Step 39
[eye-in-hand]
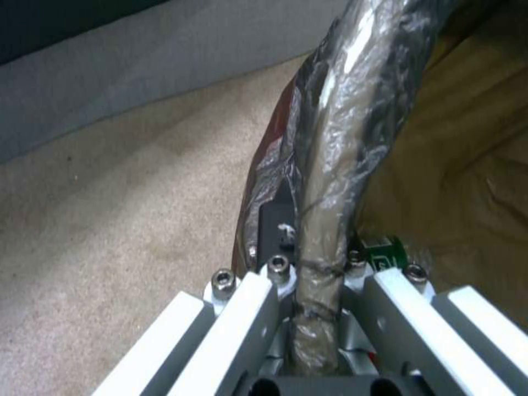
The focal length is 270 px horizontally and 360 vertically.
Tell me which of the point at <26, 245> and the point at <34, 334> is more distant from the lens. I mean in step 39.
point at <26, 245>

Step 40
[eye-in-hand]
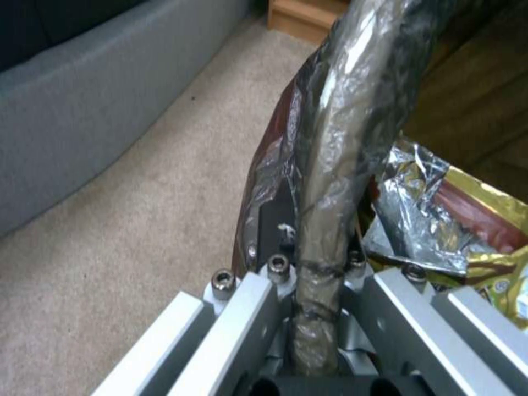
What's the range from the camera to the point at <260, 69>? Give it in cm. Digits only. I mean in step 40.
77.0

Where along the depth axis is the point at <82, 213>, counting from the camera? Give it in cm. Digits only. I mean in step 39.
42.0

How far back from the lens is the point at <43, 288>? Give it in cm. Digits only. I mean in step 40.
37.3

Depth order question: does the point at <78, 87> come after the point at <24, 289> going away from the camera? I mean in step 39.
Yes.

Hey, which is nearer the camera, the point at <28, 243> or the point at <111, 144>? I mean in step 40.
point at <28, 243>

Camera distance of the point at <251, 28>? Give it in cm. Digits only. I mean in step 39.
53.5

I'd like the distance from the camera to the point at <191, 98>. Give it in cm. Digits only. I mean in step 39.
55.7

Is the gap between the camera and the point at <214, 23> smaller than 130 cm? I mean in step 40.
Yes.

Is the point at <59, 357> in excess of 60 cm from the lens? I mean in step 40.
No.

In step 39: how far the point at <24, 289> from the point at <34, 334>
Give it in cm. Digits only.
5.7

